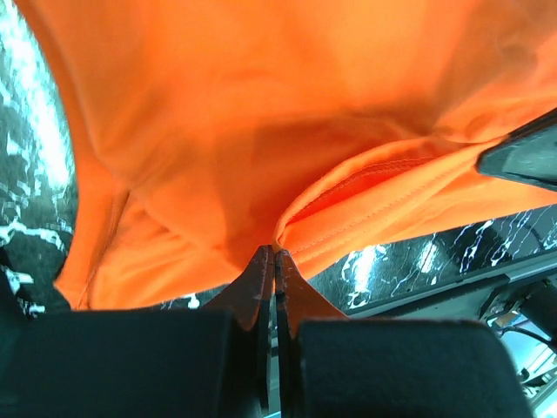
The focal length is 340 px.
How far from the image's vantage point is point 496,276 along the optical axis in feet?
1.509

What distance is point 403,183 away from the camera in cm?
19.4

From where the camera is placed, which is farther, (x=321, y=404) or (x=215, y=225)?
(x=215, y=225)

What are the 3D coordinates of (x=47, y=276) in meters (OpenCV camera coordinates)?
(-0.136, 0.038, 0.196)

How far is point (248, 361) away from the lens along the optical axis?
52mm

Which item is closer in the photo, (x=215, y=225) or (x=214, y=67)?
(x=214, y=67)

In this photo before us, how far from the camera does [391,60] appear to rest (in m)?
0.189

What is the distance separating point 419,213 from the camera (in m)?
0.279

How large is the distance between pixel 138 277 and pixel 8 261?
6.7 centimetres

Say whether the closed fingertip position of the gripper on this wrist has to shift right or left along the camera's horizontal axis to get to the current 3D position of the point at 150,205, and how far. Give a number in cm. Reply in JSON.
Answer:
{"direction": "left", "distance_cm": 6.4}

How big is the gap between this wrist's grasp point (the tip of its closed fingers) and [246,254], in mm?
68

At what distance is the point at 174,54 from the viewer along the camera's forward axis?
0.145m

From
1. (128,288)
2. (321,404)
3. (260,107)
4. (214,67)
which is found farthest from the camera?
(128,288)

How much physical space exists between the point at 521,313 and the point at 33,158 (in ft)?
2.106

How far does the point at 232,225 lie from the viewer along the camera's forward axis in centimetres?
20.1

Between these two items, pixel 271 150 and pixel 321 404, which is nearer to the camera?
pixel 321 404

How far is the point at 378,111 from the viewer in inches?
8.17

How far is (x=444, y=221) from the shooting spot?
12.07 inches

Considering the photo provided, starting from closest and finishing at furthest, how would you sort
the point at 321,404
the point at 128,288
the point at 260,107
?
the point at 321,404
the point at 260,107
the point at 128,288

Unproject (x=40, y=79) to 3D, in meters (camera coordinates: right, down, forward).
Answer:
(-0.102, -0.057, 0.143)

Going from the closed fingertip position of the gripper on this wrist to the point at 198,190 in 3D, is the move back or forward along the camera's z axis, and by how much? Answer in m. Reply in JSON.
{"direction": "forward", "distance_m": 0.033}

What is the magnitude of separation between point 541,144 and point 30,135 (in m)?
0.248

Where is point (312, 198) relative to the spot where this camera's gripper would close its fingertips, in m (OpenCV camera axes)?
(0.020, -0.027, 0.038)

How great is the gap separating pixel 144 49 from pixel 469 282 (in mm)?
452

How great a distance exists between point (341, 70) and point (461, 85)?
91 mm

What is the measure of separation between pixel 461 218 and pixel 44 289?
33.1 centimetres

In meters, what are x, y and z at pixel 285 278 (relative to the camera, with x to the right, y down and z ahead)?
(0.002, 0.020, 0.105)
